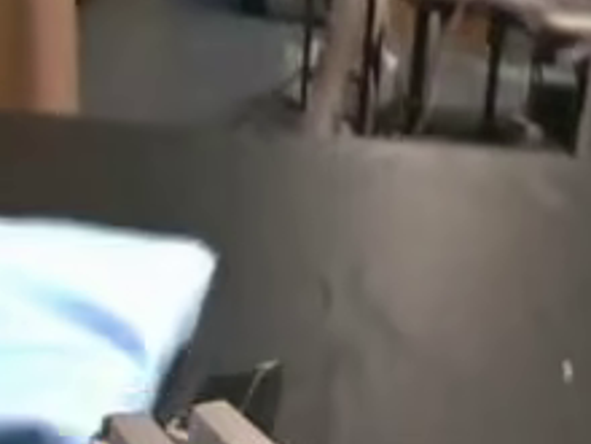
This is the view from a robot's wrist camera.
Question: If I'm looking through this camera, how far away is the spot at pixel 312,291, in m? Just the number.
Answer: 0.522

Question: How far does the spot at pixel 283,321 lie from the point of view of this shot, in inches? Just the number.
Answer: 19.2

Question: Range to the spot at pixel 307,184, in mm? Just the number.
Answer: 702

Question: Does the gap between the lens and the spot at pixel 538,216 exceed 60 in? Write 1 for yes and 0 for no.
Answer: 0

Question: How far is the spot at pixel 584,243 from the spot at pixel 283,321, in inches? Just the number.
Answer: 10.3

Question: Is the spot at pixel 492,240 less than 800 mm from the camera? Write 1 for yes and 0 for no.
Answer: 1

